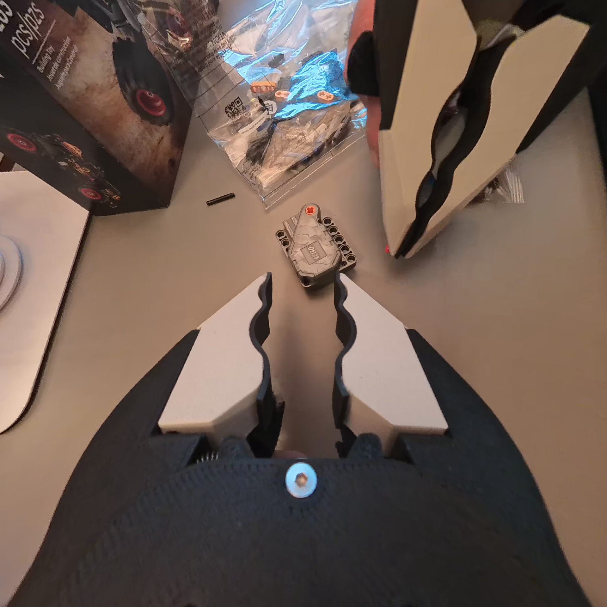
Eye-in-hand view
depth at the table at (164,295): 19.2 cm
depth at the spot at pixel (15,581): 15.3 cm
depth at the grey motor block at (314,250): 15.9 cm
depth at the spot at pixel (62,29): 13.1 cm
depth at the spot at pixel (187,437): 6.0 cm
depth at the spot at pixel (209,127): 21.3 cm
